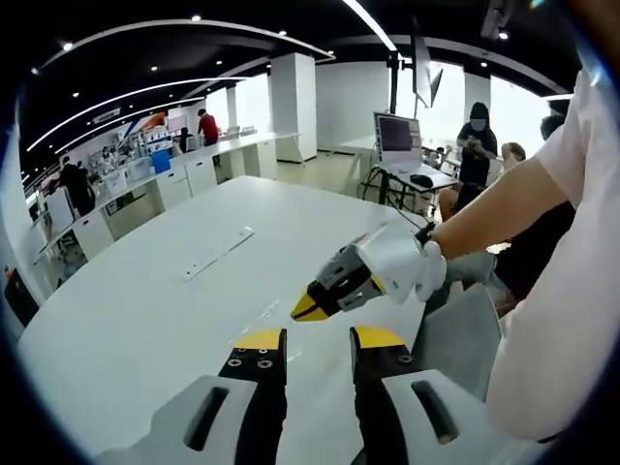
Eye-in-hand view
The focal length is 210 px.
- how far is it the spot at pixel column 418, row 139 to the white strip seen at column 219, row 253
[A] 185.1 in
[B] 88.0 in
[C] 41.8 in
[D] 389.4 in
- C
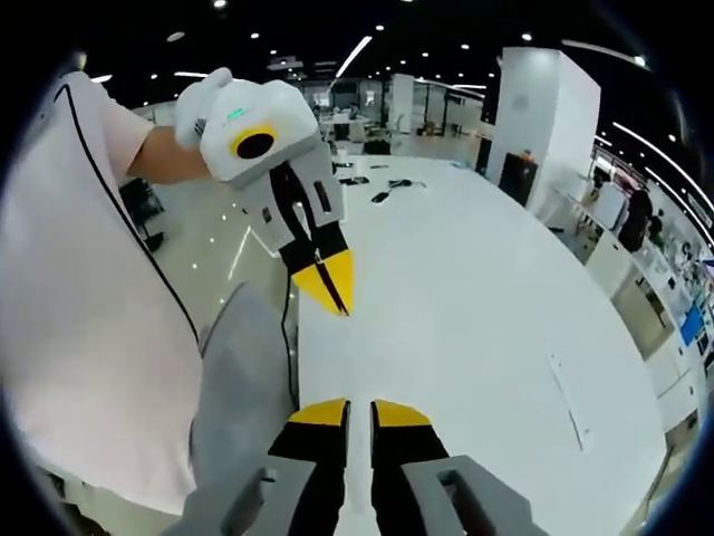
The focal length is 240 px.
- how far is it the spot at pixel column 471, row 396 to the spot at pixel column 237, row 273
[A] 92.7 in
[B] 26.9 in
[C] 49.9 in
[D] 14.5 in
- A
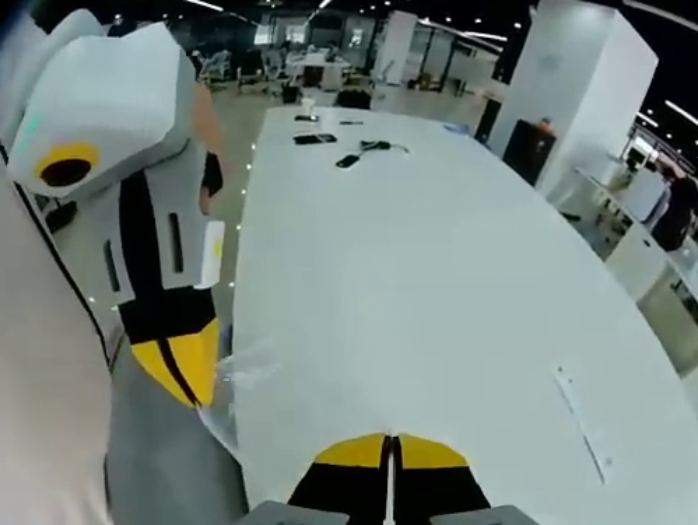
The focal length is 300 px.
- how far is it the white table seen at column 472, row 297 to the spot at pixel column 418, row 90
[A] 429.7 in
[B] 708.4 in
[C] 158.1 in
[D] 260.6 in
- D
